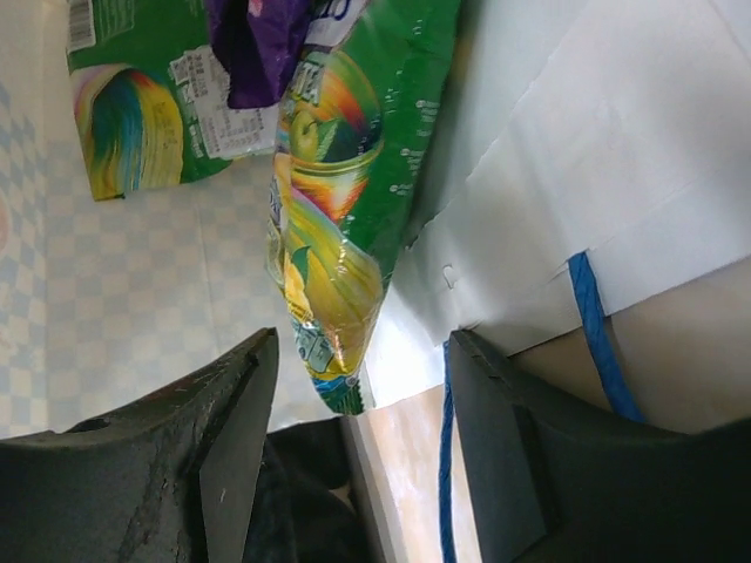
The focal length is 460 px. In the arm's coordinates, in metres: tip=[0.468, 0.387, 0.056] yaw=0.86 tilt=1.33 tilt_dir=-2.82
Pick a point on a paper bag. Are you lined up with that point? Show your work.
Paper bag: at (587, 141)
Spot straight below the gripper: (445, 335)
Offset right in the image ≈ 0.055 m
Offset up in the image ≈ 0.067 m
Image right, in the arm's axes = (cos(yaw), sin(yaw)) = (cos(0.86), sin(0.86)) = (0.652, 0.758)
Image up, in the arm's axes = (-sin(yaw), cos(yaw)) = (-0.758, 0.652)
Move = offset right · image right + offset up · image up = 0.055 · (0.652, 0.758) + 0.067 · (-0.758, 0.652) = (-0.015, 0.085) m
Goal = tip + move = (0.468, 0.387) + (-0.015, 0.085) = (0.453, 0.472) m
Distance to move = √((-0.015)² + 0.085²) = 0.086 m
Lined up (within 0.02 m)? 0.086 ≥ 0.02, so no
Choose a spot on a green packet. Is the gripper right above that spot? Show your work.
Green packet: at (329, 235)
Spot straight below the gripper: (445, 335)
Offset right in the image ≈ -0.012 m
Offset up in the image ≈ 0.035 m
Image right, in the arm's axes = (cos(yaw), sin(yaw)) = (cos(0.86), sin(0.86)) = (0.652, 0.758)
Image up, in the arm's axes = (-sin(yaw), cos(yaw)) = (-0.758, 0.652)
Move = offset right · image right + offset up · image up = -0.012 · (0.652, 0.758) + 0.035 · (-0.758, 0.652) = (-0.034, 0.014) m
Goal = tip + move = (0.468, 0.387) + (-0.034, 0.014) = (0.434, 0.401) m
Distance to move = √((-0.034)² + 0.014²) = 0.037 m
Lined up (within 0.02 m)? 0.037 ≥ 0.02, so no
